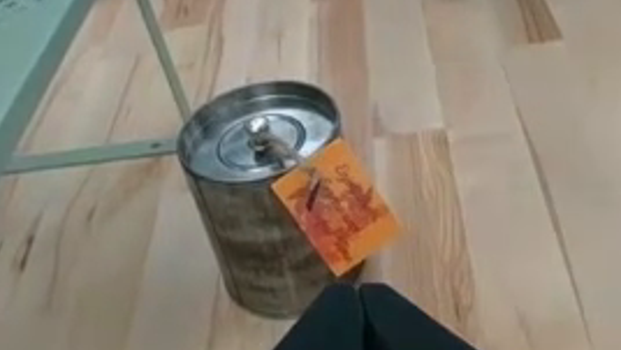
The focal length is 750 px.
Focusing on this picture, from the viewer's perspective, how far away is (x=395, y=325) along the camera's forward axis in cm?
9.0

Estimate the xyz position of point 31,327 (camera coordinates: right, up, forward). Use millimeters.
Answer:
(-152, -83, 401)

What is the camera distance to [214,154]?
339mm

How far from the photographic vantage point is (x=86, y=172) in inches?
19.79

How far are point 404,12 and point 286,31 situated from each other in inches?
3.71

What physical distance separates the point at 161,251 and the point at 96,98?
0.650 feet

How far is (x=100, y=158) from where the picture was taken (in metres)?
0.51

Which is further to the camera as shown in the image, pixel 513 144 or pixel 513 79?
pixel 513 79

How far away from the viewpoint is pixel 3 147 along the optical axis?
0.27 metres

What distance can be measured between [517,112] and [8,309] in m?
0.32

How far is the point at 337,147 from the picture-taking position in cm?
31.3

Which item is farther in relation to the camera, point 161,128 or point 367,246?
point 161,128

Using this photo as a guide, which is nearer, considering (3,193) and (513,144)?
(513,144)

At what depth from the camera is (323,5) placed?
2.045 ft

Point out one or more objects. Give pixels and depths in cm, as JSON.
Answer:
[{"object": "tin", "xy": [269, 198], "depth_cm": 31.8}]

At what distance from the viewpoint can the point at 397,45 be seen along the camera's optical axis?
0.56 metres

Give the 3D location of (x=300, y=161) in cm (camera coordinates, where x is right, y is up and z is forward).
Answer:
(-0.5, 0.6, 31.9)

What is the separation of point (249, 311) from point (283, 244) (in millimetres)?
62
